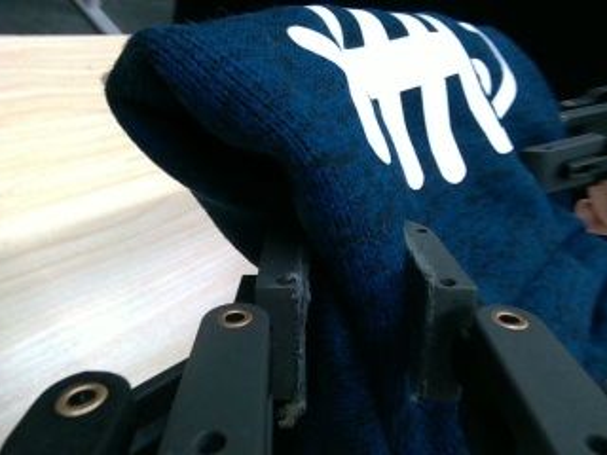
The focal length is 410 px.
The depth at the point at (456, 86) is 0.16 metres.
Between the point at (129, 190) and the point at (228, 118), the one lying at greater depth is the point at (129, 190).
Along the camera's viewing axis, the blue knit at (355, 313) is 0.09 metres out.
